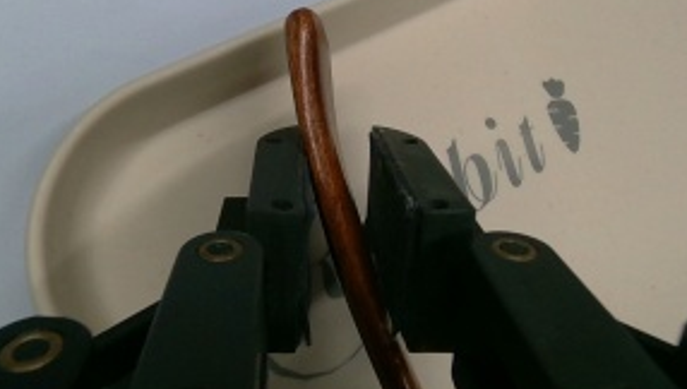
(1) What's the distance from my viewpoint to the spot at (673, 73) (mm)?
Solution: 154 mm
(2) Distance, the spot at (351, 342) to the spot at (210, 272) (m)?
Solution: 0.051 m
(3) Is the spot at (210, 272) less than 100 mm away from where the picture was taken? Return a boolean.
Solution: true
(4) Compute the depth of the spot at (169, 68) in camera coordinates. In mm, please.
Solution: 103 mm
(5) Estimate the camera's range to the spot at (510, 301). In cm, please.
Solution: 6.5 cm
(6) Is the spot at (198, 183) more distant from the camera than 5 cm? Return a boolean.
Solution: true
